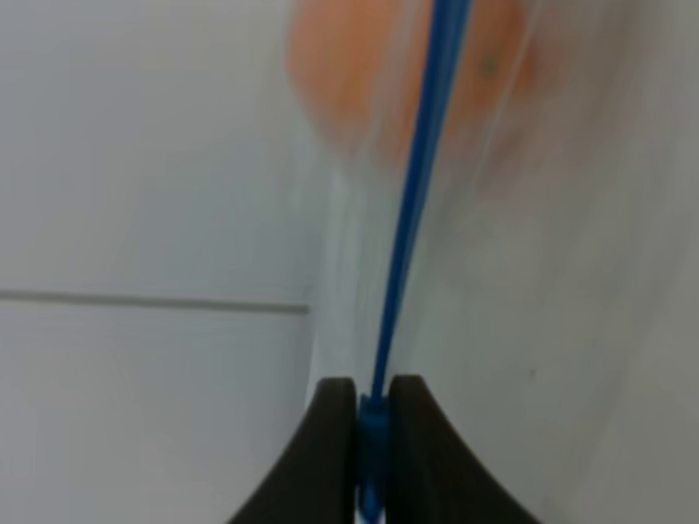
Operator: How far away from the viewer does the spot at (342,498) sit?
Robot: About 3.4 inches
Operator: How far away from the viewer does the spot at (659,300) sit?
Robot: About 8.8 inches
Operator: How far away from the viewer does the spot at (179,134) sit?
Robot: About 11.3 inches
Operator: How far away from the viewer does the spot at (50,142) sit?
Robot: About 11.1 inches
